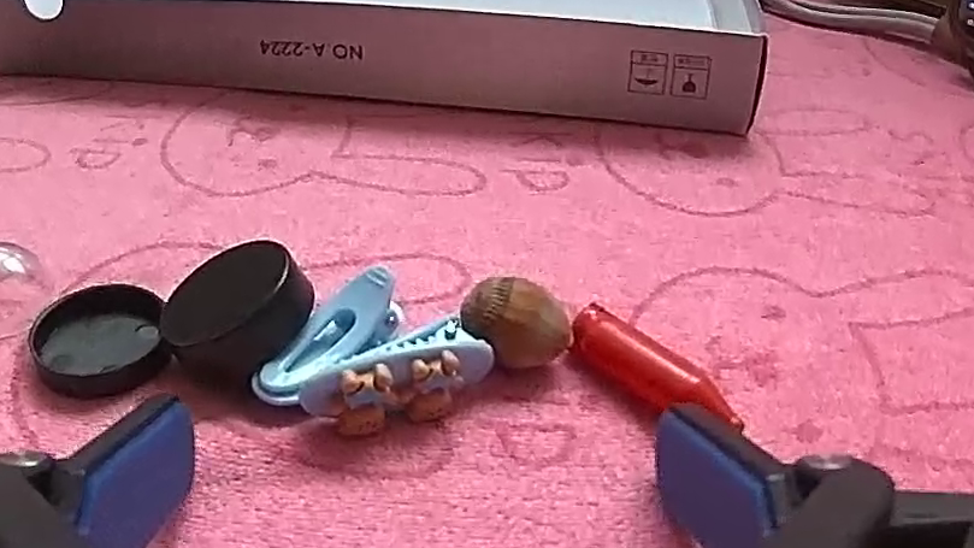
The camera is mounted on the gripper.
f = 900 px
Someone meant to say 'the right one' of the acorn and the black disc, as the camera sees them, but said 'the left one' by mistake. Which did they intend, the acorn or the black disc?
the acorn
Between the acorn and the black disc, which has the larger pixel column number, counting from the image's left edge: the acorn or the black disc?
the acorn
